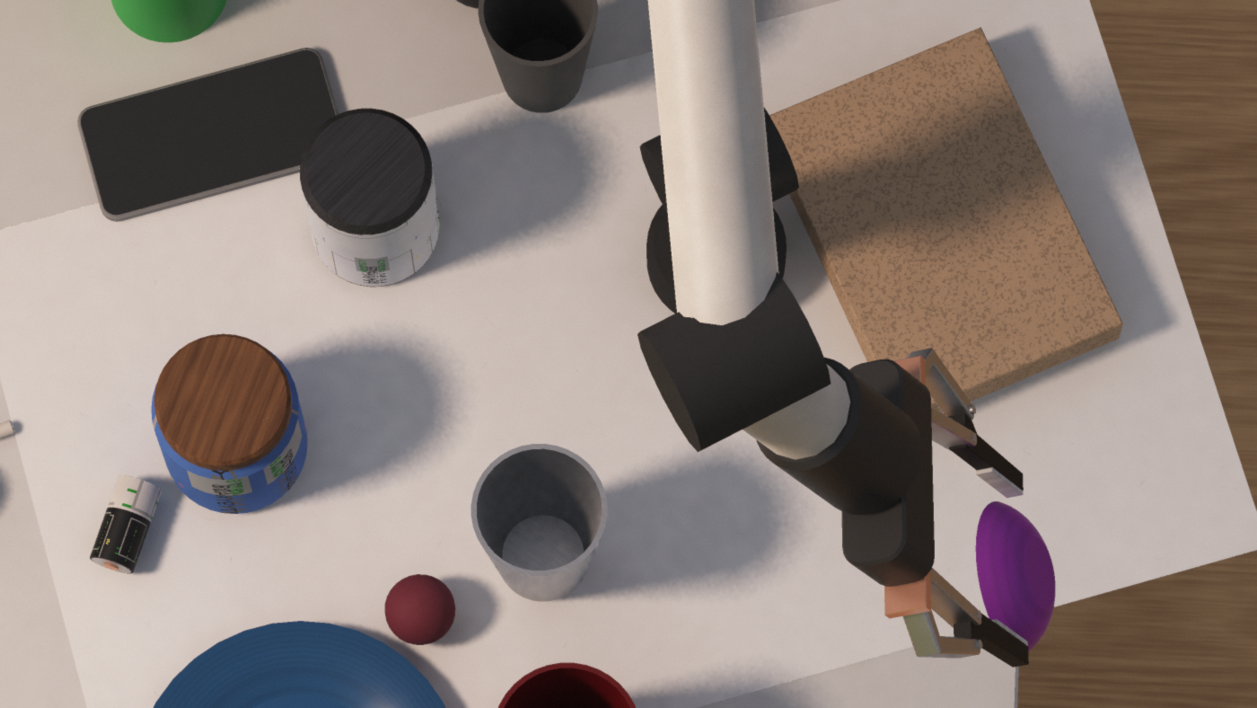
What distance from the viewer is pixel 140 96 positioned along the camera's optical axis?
10.234 feet

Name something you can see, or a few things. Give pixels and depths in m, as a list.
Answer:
- phone (205, 134): 3.113 m
- cup (540, 518): 3.054 m

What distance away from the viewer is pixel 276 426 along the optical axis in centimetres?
296.6

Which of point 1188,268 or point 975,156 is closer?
point 975,156

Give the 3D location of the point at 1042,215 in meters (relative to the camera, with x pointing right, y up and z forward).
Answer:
(0.236, 0.079, 3.072)

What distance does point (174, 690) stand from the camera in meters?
3.02

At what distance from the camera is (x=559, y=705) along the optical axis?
3.02 meters

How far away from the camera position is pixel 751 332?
2385 mm

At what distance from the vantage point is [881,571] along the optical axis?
2.52m

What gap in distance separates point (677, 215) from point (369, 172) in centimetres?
63.2

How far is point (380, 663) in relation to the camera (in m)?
3.02

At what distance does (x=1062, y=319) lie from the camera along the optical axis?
3.06 meters

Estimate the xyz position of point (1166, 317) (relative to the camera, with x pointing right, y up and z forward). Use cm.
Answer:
(30.8, 2.1, 308.8)

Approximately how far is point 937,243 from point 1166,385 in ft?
0.51

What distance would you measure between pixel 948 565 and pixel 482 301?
30.7cm

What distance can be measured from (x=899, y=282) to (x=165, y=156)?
1.409ft

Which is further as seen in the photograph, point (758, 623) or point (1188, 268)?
point (1188, 268)

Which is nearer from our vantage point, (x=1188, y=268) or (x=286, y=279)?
(x=286, y=279)
